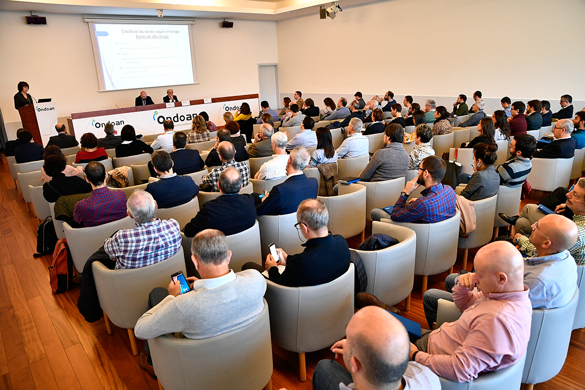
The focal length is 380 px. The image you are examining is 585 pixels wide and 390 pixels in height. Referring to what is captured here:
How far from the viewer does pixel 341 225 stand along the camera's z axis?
393 cm

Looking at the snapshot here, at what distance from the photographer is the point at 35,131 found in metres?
9.16

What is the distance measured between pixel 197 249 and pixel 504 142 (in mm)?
5635

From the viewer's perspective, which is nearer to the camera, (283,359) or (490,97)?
(283,359)

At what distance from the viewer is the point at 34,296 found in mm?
3607

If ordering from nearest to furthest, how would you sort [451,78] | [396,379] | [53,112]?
1. [396,379]
2. [53,112]
3. [451,78]

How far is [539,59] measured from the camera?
30.7ft

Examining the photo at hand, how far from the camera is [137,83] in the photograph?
1245 centimetres

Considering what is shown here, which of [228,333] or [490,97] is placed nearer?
[228,333]

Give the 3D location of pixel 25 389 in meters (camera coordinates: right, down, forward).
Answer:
(-1.78, 1.30, 2.51)

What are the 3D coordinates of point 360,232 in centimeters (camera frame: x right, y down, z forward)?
(75, 42, 416)

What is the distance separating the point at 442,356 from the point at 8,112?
41.1 feet

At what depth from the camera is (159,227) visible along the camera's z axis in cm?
260

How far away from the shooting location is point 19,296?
3.62m

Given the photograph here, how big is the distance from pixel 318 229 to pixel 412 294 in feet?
5.17

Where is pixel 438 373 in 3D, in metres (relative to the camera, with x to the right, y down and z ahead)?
(0.64, 0.78, 1.64)

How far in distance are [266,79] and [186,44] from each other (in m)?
4.08

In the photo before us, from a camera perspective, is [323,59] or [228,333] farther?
[323,59]

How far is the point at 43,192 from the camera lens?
4.02 metres

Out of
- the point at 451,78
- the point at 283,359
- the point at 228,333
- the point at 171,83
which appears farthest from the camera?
the point at 171,83

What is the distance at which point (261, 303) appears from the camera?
2043 mm

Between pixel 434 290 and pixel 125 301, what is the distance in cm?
211

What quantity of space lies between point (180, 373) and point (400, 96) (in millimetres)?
12088
